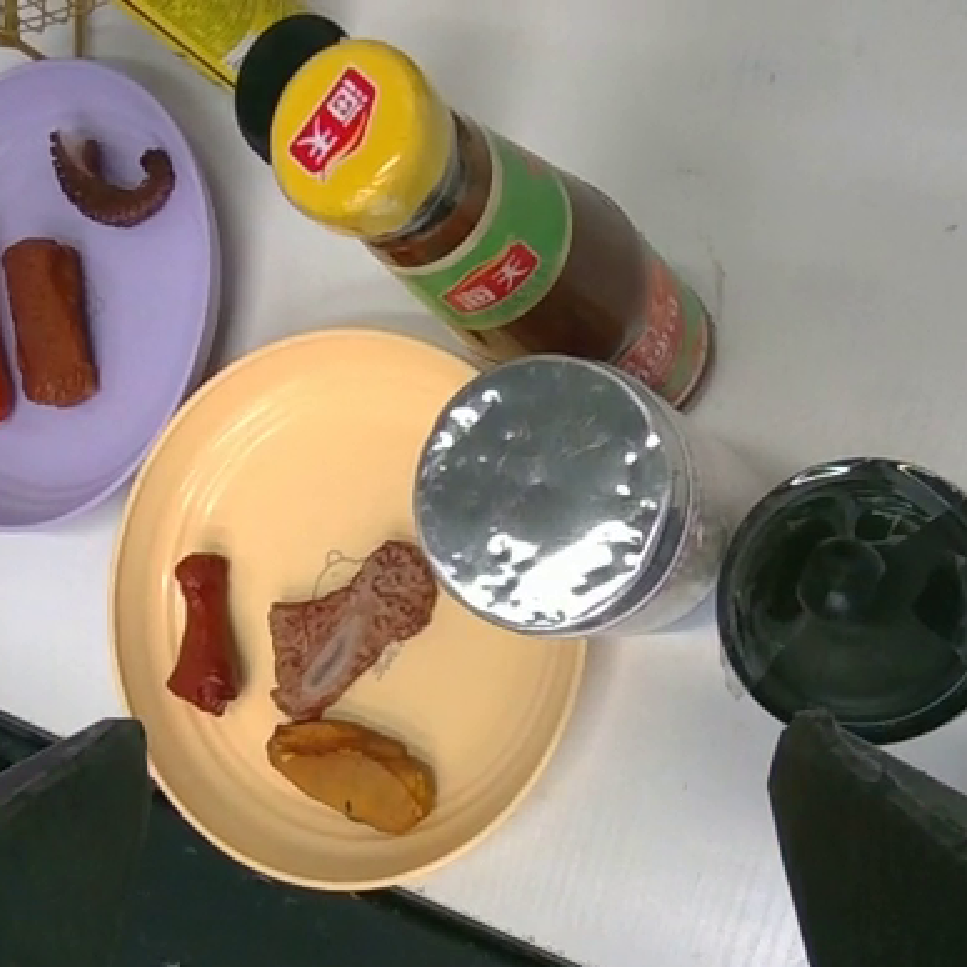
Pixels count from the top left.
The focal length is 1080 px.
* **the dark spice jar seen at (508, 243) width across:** 0.04 metres
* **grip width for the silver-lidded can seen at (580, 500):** 0.07 metres
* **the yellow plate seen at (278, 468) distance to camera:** 0.42 metres
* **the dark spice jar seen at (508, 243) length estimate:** 0.16 metres
